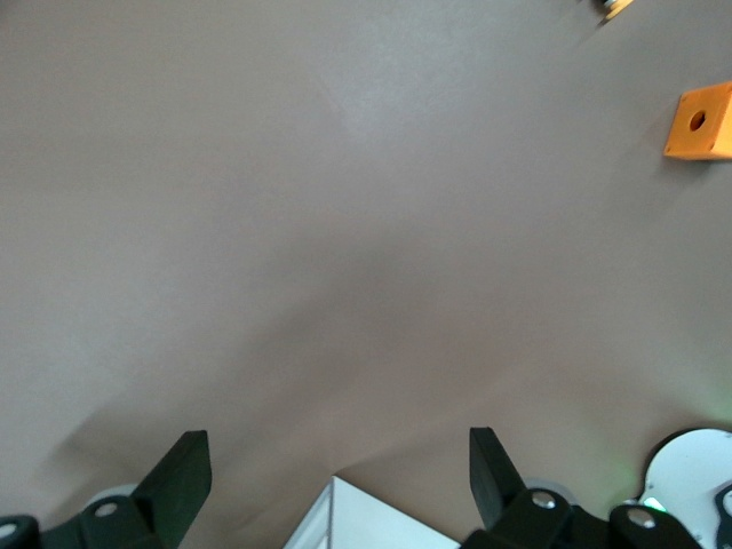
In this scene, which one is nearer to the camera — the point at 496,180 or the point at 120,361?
the point at 496,180

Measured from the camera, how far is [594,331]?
57.4cm

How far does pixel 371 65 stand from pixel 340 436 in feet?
1.519

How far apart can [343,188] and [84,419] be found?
45.3 cm

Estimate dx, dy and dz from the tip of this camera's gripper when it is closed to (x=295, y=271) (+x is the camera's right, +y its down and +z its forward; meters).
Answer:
(-0.078, -0.065, 0.376)

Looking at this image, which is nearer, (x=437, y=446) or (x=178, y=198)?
(x=178, y=198)

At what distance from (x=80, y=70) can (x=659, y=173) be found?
67.4cm

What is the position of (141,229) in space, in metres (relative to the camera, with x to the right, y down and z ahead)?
(-0.269, -0.056, 0.521)

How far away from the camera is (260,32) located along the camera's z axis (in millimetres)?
476

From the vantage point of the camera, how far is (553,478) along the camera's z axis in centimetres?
62.4

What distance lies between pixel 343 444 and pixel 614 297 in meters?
0.404

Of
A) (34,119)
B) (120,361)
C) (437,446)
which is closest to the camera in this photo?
(34,119)

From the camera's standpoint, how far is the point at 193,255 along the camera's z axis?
0.530 metres

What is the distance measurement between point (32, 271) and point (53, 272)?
0.079ft

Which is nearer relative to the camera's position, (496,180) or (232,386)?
(496,180)

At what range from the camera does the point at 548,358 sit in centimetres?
58.0

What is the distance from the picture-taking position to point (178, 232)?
20.61 inches

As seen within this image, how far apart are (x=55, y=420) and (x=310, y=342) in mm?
352

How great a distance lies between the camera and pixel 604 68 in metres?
0.498

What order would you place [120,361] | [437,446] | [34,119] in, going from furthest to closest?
[437,446] → [120,361] → [34,119]

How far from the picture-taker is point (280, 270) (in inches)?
21.21

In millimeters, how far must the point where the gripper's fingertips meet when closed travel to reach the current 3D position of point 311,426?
452

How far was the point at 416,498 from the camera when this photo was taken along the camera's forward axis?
0.622 m

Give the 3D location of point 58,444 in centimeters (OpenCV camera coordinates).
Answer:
(-41.0, 22.3, 58.1)

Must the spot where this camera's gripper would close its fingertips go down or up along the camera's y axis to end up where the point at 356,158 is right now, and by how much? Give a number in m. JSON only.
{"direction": "up", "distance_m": 0.196}

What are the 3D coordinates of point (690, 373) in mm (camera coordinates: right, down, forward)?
(436, 132, 594)

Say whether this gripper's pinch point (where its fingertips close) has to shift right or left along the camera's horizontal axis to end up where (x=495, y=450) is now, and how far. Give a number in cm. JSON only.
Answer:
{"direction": "right", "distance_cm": 4.8}
